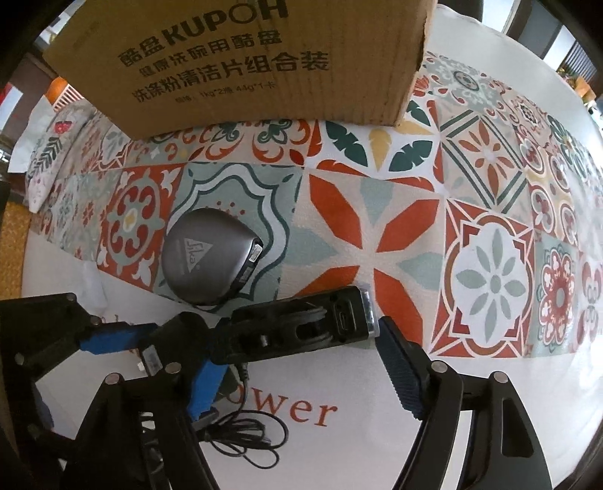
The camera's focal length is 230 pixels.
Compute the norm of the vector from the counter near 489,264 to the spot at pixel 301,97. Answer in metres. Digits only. 0.160
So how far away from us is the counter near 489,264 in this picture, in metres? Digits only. 0.117
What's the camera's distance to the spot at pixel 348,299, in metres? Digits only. 0.100
